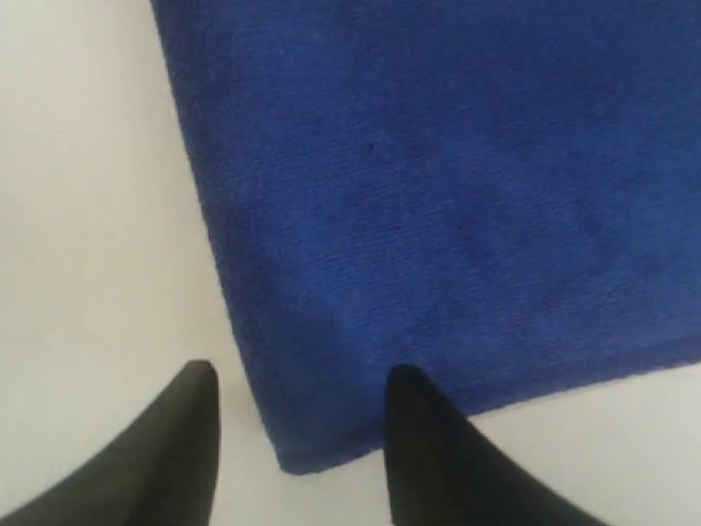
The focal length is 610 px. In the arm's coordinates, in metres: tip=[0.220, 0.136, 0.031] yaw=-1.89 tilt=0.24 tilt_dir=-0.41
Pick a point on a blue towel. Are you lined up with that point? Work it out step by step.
Blue towel: pixel (448, 164)
Where the gripper would land: (297, 384)
Gap right in the picture: about 0.032 m
Gap up in the picture: about 0.049 m
Picture right, in the arm's axes = (cos(yaw), sin(yaw)) = (cos(-1.89), sin(-1.89)) = (-0.314, -0.949)
Picture up, in the arm's axes = (-sin(yaw), cos(yaw)) = (0.949, -0.314)
Move = gap right * picture right + gap up * picture up = 0.032 * (-0.314, -0.949) + 0.049 * (0.949, -0.314) = (0.036, -0.046) m
Target = tip + move = (0.220, 0.136) + (0.036, -0.046) = (0.256, 0.090) m
Distance to move = sqrt(0.036^2 + (-0.046)^2) = 0.058 m
Lined up (within 0.02 m)? 0.058 >= 0.02, so no
